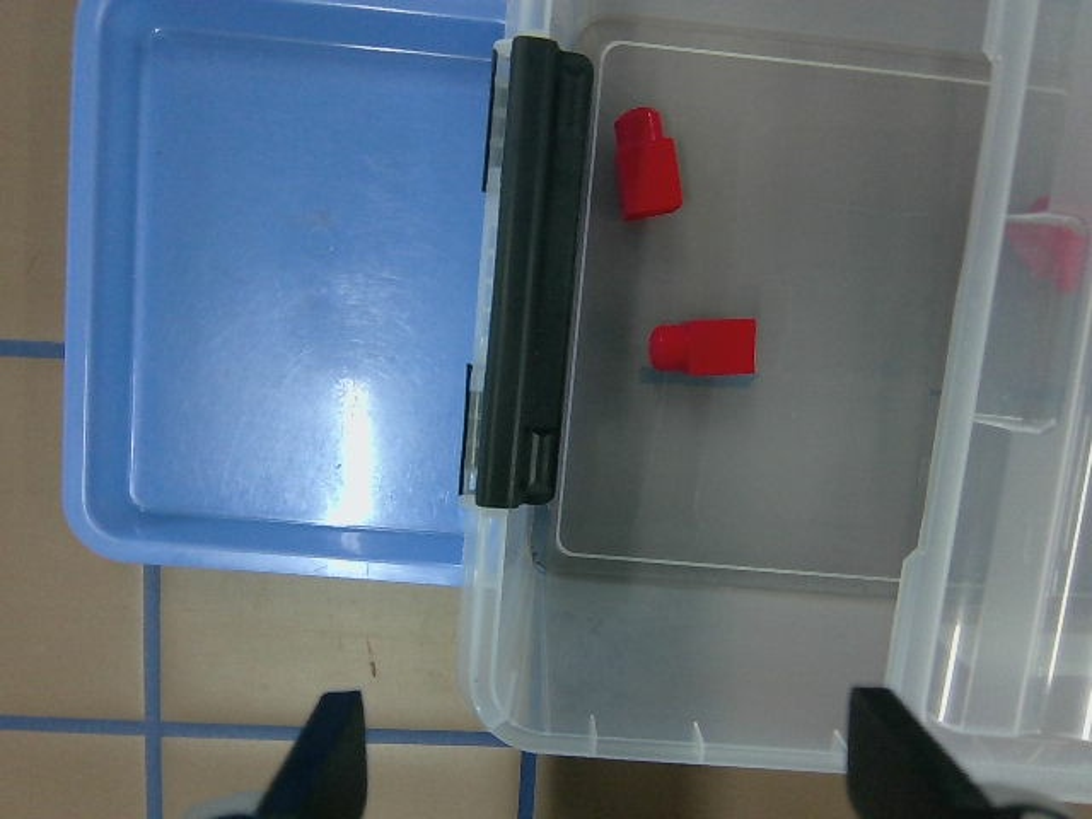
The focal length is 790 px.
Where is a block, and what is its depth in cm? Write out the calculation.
Location: (705, 348)
Edge pixels: (649, 347), (756, 347)
Span in pixels = 756 - 649 = 107 px
Actual span ~ 6.0 cm
Distance = focal length * actual span / span in pixels = 790 * 6.0 / 107 = 44.3 cm
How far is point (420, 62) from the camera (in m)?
0.452
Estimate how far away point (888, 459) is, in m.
0.489
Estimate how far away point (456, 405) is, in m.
0.476
